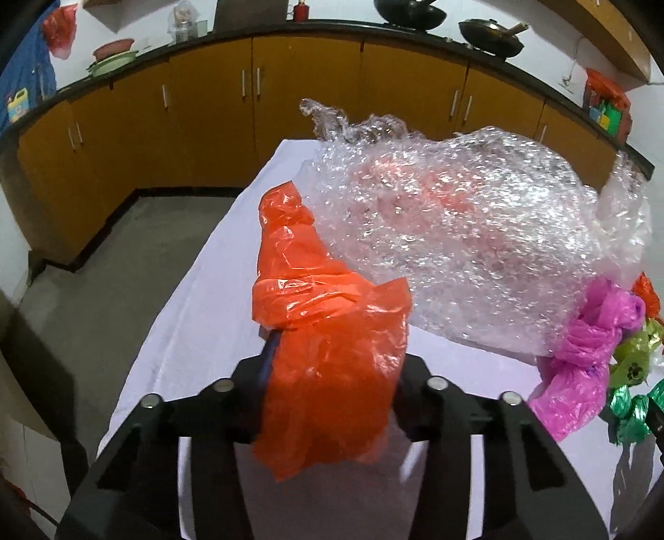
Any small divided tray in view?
No.
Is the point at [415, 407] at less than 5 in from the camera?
Yes.
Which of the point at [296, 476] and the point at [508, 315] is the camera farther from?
The point at [508, 315].
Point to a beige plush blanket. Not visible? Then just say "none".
none
